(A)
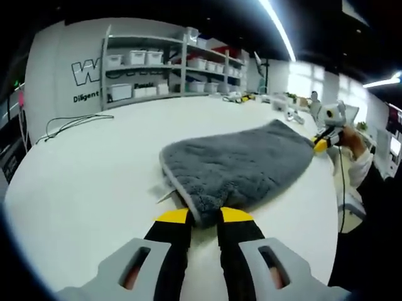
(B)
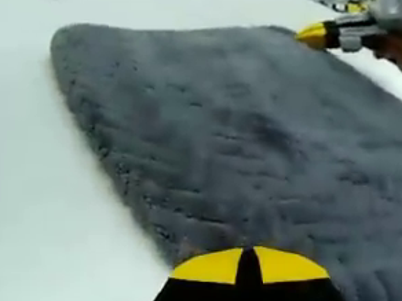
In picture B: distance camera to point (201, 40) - 0.28 metres.
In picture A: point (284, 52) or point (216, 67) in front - Point (216, 67).
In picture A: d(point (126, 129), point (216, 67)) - 3.34 metres.
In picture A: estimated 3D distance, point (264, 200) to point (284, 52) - 5.95 metres.
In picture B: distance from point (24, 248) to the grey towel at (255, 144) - 0.14 metres.
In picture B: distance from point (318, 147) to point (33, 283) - 0.19 metres.
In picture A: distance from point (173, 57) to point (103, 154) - 3.19 metres.
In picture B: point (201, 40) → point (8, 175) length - 0.22 metres.
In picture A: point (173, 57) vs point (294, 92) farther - Point (294, 92).
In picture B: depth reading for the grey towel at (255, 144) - 0.18 metres.
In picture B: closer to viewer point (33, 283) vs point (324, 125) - Point (33, 283).
